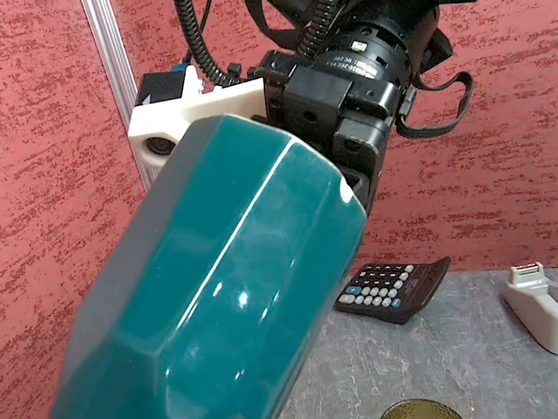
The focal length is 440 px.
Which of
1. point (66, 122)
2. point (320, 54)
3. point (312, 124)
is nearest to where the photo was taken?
point (312, 124)

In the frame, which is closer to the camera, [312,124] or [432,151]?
[312,124]

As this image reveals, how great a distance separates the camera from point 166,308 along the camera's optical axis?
0.120 meters

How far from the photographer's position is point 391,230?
2.591ft

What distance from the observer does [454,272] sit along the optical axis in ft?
2.332

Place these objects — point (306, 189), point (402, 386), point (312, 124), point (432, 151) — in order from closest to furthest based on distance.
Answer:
point (306, 189)
point (312, 124)
point (402, 386)
point (432, 151)

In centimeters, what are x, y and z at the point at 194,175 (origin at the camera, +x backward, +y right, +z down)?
(-14.3, -2.9, -1.0)

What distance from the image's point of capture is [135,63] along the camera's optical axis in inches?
30.72

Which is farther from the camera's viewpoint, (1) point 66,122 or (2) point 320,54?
(1) point 66,122

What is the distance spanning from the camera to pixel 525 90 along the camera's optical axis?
0.658 m

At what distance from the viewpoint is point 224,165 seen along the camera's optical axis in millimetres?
144

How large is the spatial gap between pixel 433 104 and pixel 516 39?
0.126m

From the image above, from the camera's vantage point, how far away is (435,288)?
0.627 m

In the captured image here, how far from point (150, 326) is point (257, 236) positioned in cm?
4.0

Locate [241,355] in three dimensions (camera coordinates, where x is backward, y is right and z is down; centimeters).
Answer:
(-12.4, -1.1, 3.9)

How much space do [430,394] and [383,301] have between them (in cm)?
15.0

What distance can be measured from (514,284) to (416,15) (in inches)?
18.52

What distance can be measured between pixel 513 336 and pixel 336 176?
1.699 ft

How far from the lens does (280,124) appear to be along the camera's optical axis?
0.712ft

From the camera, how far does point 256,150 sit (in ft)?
0.477

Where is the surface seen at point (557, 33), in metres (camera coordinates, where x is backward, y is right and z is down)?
(-0.622, 0.361, -0.217)

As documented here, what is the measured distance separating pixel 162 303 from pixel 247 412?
3.8 cm

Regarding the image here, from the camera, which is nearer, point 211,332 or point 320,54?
point 211,332
